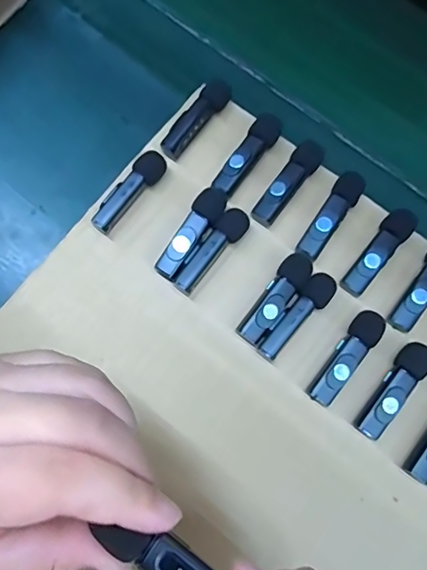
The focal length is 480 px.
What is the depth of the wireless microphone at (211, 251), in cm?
31.6
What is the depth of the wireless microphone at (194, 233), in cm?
31.8
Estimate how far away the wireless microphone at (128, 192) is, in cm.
32.3
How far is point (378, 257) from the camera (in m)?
0.303
